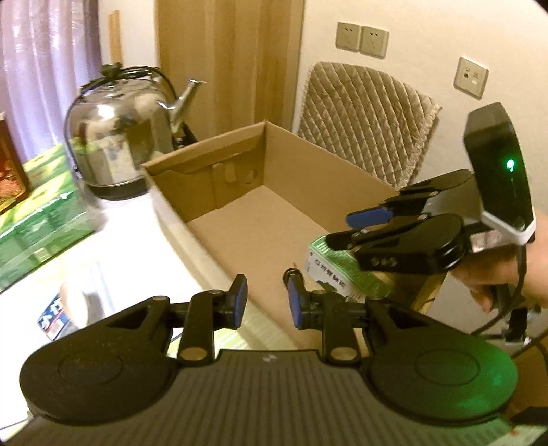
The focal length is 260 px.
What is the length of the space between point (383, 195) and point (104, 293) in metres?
0.394

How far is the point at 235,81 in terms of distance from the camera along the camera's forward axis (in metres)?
0.656

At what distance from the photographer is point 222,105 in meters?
0.672

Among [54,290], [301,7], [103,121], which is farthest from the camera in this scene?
[301,7]

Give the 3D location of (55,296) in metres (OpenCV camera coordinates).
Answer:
(-0.289, 0.106, 0.243)

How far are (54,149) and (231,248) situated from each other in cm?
45.5

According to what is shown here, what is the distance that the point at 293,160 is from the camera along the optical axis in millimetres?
391

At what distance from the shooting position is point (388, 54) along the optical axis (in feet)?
1.813

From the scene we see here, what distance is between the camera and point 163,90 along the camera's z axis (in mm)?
420

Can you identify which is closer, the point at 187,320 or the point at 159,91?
the point at 187,320

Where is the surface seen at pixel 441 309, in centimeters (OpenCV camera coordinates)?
(64.4, 33.9, 75.7)

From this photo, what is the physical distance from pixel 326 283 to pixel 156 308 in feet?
0.860

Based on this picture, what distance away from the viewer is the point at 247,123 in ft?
2.577

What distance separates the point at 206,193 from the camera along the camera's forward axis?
39.4cm

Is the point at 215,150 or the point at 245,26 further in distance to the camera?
the point at 245,26

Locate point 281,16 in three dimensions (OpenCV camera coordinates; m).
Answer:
(0.035, -0.622, 0.607)

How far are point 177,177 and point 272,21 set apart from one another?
24.09 inches

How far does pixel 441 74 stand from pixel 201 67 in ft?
2.057

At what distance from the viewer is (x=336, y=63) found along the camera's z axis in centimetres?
65.0

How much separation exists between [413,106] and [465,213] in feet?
1.772

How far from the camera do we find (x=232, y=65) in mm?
614

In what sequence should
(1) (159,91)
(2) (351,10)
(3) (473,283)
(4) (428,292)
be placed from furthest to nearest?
1. (2) (351,10)
2. (1) (159,91)
3. (4) (428,292)
4. (3) (473,283)

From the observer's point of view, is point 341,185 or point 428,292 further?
point 341,185
